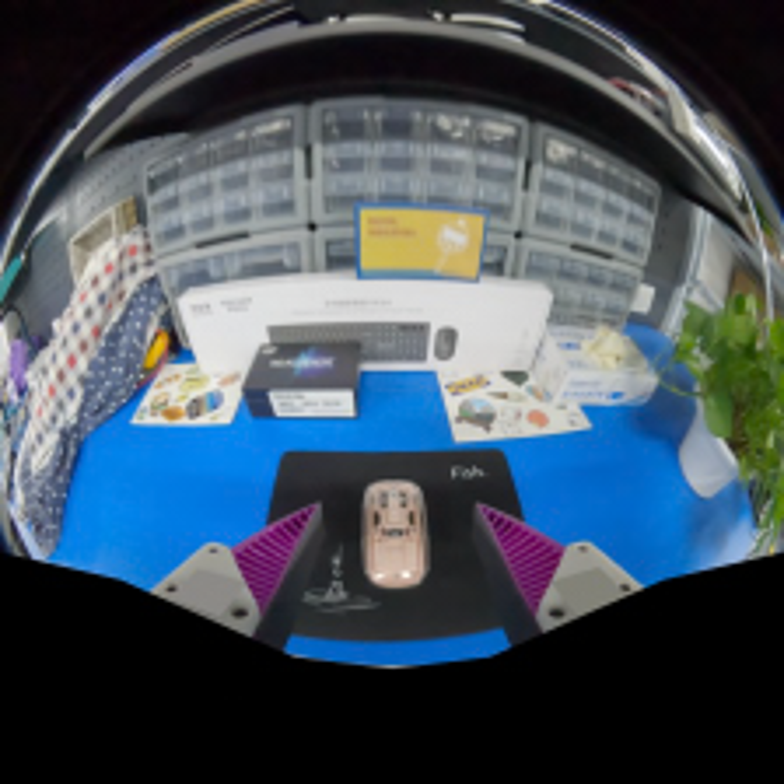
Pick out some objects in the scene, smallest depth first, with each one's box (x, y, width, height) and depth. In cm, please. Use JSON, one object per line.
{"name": "black mouse pad", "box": [270, 452, 252, 188], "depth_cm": 21.8}
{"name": "pink computer mouse", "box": [360, 480, 70, 108], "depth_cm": 25.0}
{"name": "clear plastic drawer cabinet", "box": [312, 98, 216, 133], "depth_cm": 29.4}
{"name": "clear plastic drawer cabinet", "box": [147, 108, 161, 148], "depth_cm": 30.6}
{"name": "yellow box", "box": [357, 206, 129, 74], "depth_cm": 32.4}
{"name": "black box", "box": [242, 343, 118, 73], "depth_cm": 36.1}
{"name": "white tissue box", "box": [532, 326, 126, 80], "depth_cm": 37.8}
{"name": "clear plastic drawer cabinet", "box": [315, 224, 203, 52], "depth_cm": 38.5}
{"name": "clear plastic drawer cabinet", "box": [158, 231, 154, 115], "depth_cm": 38.8}
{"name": "sticker sheet", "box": [438, 371, 154, 70], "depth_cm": 40.2}
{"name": "white keyboard box", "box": [178, 273, 375, 101], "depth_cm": 40.2}
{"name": "sticker sheet", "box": [133, 364, 109, 63], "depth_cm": 40.4}
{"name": "clear plastic drawer cabinet", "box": [514, 238, 130, 91], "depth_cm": 42.8}

